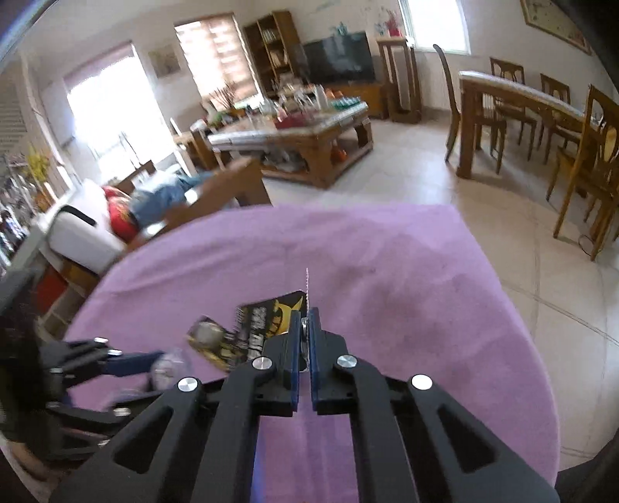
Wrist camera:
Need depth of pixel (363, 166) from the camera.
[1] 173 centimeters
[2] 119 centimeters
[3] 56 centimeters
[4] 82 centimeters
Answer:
1
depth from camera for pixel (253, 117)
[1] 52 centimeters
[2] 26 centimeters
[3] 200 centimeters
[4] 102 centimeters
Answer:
3
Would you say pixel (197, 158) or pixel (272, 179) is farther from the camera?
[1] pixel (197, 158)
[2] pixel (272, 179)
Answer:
1
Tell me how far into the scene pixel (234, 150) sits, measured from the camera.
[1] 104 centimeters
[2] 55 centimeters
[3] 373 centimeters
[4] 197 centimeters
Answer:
4
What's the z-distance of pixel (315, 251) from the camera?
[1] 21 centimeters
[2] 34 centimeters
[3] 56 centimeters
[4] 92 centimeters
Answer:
1
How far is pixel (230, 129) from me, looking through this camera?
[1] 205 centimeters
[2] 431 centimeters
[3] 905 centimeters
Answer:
1
